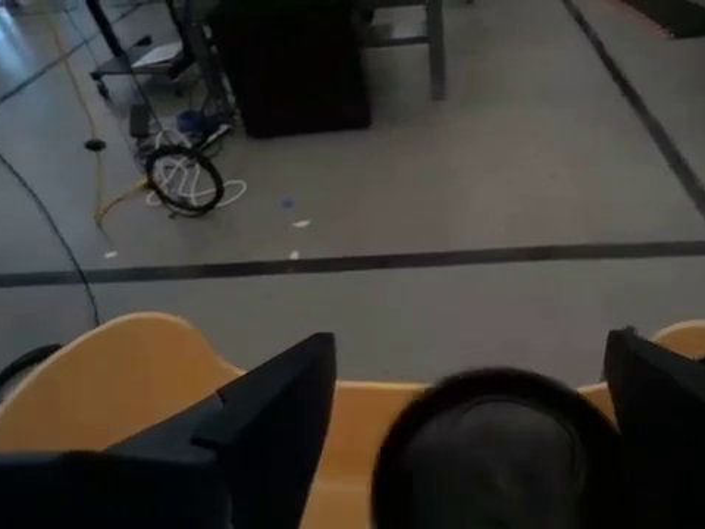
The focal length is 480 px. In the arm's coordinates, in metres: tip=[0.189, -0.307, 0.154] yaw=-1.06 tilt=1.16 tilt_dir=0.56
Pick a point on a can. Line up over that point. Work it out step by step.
Can: at (479, 456)
Spot straight below the gripper: (464, 369)
Gap right in the picture ≈ 0.002 m
Gap up in the picture ≈ -0.019 m
Picture right, in the arm's axes = (cos(yaw), sin(yaw)) = (cos(-1.06), sin(-1.06)) = (0.489, -0.872)
Picture up, in the arm's axes = (-sin(yaw), cos(yaw)) = (0.872, 0.489)
Move = gap right × picture right + gap up × picture up = 0.002 × (0.489, -0.872) + (-0.019) × (0.872, 0.489) = (-0.016, -0.011) m
New position = tip + move = (0.189, -0.307) + (-0.016, -0.011) = (0.173, -0.318) m
Length of the move = √((-0.016)² + (-0.011)²) = 0.019 m
Already lined up (within 0.02 m)? 0.019 < 0.02, so yes
